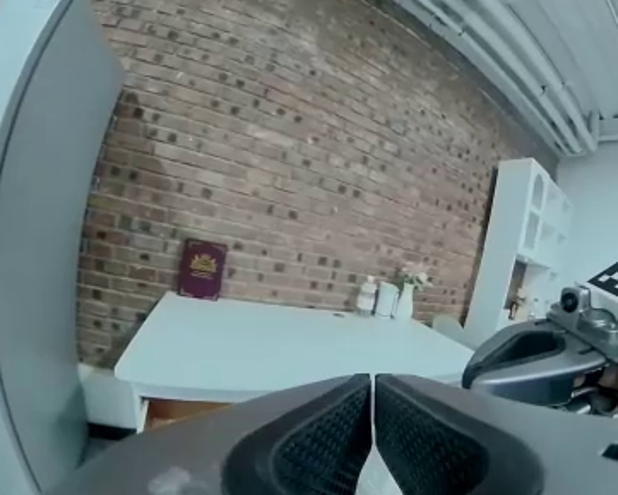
Input: Camera-to-spot at pixel x=403, y=11 range? Measure in millimeters.
Output: 1161
Input: Estimate the distance from the camera to the spot at pixel x=457, y=108. Measure in millimeters.
Output: 1373
Input: Please tell me the depth of the spot at pixel x=569, y=329 as seen from the camera. Measure in millimeters.
Output: 142
